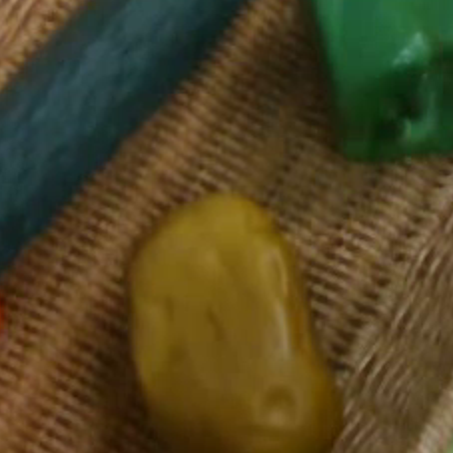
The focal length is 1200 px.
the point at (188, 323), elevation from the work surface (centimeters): 5.4
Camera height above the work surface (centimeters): 37.5
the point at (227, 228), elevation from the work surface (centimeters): 5.3
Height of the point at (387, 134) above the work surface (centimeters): 3.8
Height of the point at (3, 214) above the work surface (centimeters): 7.2
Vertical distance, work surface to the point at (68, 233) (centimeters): 0.0
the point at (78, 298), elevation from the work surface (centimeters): 0.0
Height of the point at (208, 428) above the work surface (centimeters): 4.9
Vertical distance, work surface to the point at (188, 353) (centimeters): 5.4
